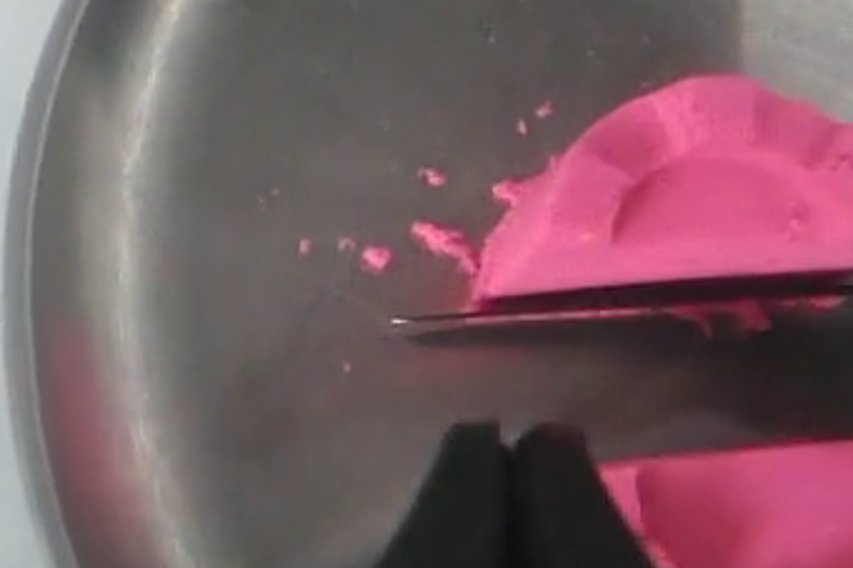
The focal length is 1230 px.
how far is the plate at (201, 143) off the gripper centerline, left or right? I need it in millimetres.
About 52 millimetres left, I think.

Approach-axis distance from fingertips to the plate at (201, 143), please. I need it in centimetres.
I'd say 9.8 centimetres.

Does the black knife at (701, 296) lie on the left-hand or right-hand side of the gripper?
It's right for the black knife at (701, 296).

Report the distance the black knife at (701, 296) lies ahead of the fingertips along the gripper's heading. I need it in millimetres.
90 millimetres from the fingertips.

